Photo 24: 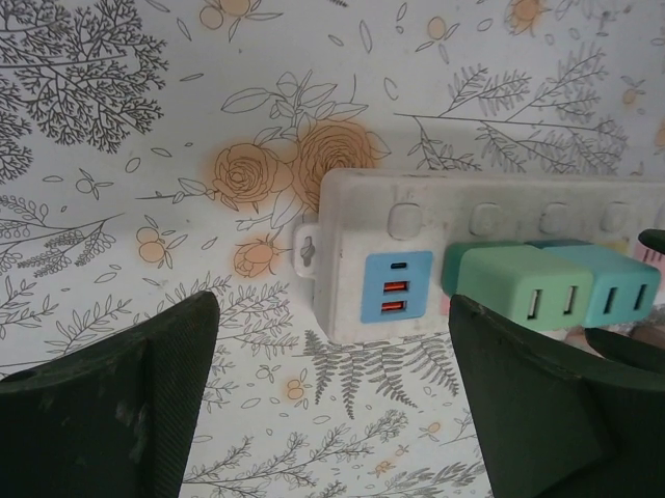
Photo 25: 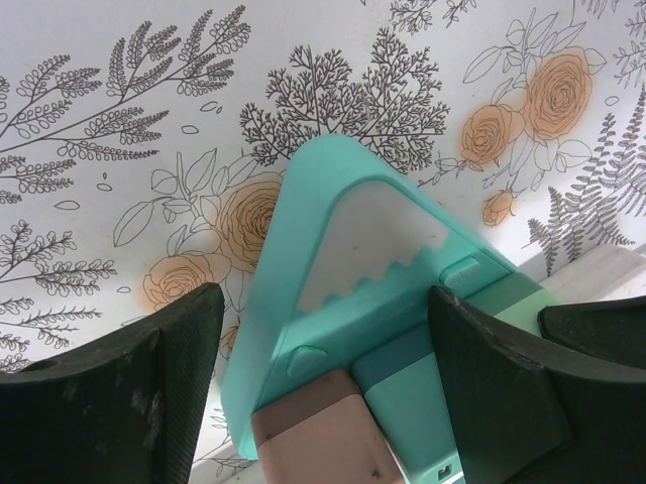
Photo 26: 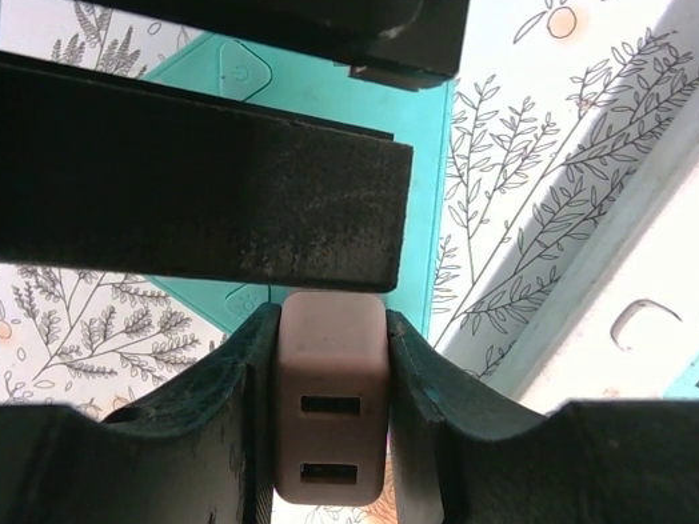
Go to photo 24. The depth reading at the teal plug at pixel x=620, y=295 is 16.8 cm.
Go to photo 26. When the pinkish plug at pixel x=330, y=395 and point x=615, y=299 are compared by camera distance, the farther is point x=615, y=299.
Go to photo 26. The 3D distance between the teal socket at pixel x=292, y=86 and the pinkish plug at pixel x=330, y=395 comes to 7.7 cm.
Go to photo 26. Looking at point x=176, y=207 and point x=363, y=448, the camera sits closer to point x=176, y=207.
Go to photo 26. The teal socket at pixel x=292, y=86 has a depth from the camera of 13.2 cm.
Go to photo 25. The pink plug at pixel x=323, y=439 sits 13.0 cm from the camera.
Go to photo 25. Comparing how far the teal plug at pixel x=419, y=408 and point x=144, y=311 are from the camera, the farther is point x=144, y=311.
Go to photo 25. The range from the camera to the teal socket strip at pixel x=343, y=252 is 12.1 cm.
